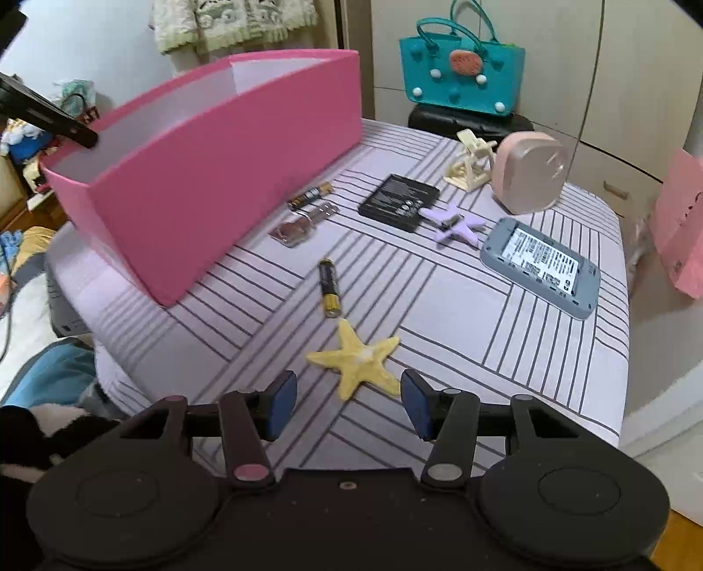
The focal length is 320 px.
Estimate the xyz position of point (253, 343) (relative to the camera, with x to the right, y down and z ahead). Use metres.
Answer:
(-0.056, 0.023, 0.192)

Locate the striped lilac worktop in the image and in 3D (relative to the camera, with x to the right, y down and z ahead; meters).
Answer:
(462,308), at (0.074, 0.002, 0.202)

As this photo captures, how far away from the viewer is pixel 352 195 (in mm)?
277

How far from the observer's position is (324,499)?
5.1 centimetres

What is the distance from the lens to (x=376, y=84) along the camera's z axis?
943mm

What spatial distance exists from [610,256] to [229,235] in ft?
1.08

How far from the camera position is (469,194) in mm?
278

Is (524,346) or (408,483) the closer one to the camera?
(408,483)

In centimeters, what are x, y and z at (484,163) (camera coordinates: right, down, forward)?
(15.1, -15.7, 31.4)

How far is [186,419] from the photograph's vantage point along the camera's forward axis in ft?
0.25

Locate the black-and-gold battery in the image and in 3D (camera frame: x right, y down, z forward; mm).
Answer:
[331, 288], at (-10, -11, 207)

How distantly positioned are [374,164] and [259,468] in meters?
0.31

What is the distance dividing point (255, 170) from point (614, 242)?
13.12 inches

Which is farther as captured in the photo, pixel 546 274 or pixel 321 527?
pixel 546 274

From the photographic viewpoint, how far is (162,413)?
3.05 inches

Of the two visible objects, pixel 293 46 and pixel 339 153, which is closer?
pixel 339 153

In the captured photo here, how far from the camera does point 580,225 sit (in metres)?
0.25

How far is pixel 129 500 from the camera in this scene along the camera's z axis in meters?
0.04

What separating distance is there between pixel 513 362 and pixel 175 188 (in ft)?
0.75
